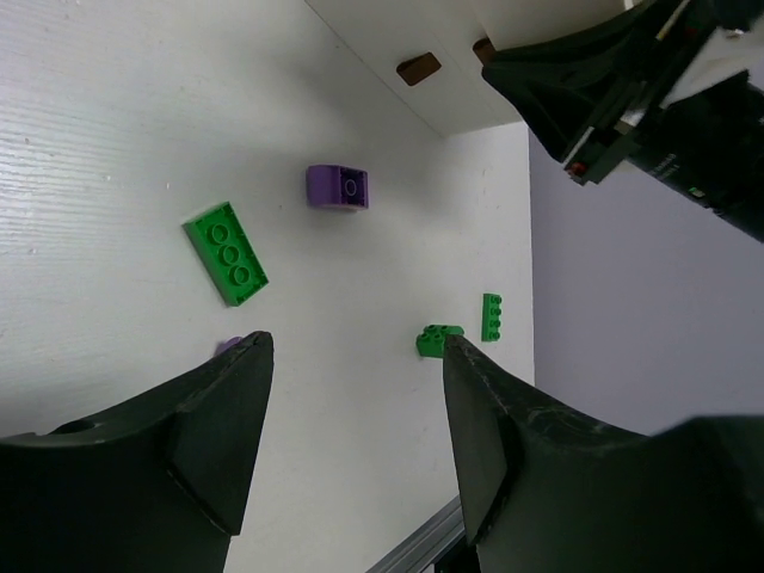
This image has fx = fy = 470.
**Question:** Sliding the purple brick at (336, 185) away from the green lego at (216, 233)? Push it right or left, as the camera sees it? Return JSON.
**Answer:** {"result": "right"}

**Question:** To stack the green lego at (216, 233) on top of the purple brick at (336, 185), which way across the picture must the green lego at (216, 233) be moved, right or left? Return JSON.
**Answer:** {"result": "right"}

